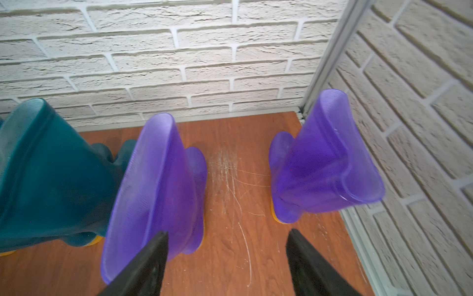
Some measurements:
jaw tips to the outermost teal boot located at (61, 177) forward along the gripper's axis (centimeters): 14
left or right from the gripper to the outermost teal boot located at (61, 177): left
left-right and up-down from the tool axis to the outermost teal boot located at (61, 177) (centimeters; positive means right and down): (-26, 7)
